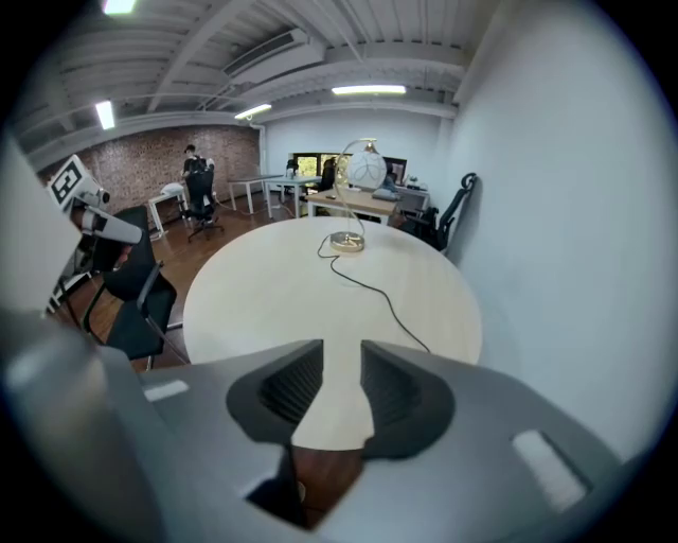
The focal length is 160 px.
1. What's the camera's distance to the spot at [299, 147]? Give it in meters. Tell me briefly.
Roughly 3.981 m from the viewpoint.
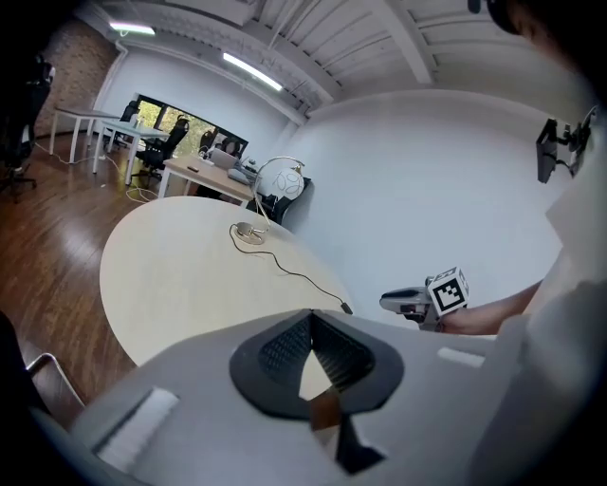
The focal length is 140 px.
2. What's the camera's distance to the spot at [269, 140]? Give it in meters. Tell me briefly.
Roughly 3.281 m from the viewpoint.
